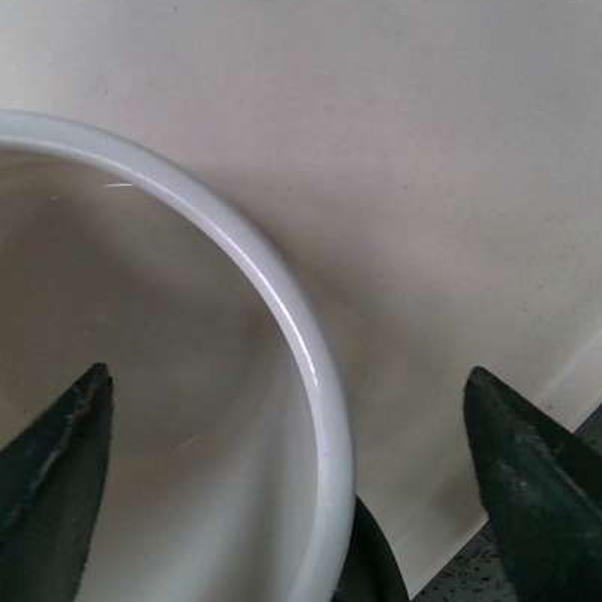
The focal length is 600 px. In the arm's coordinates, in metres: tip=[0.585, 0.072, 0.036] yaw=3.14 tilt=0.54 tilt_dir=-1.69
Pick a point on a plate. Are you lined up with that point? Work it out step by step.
Plate: pixel (447, 86)
Where the gripper would land: (286, 383)
Offset right in the picture ≈ 0.048 m
Offset up in the picture ≈ 0.066 m
Picture right, in the arm's axes = (cos(yaw), sin(yaw)) = (cos(3.14), sin(3.14)) = (-1.000, 0.002)
Picture up, in the arm's axes = (-sin(yaw), cos(yaw)) = (-0.002, -1.000)
Move = offset right × picture right + offset up × picture up = 0.048 × (-1.000, 0.002) + 0.066 × (-0.002, -1.000) = (-0.048, -0.066) m
Target = tip + move = (0.585, 0.072) + (-0.048, -0.066) = (0.537, 0.006) m
Length of the move = √((-0.048)² + (-0.066)²) = 0.082 m
Lined up (within 0.02 m)? 0.082 ≥ 0.02, so no
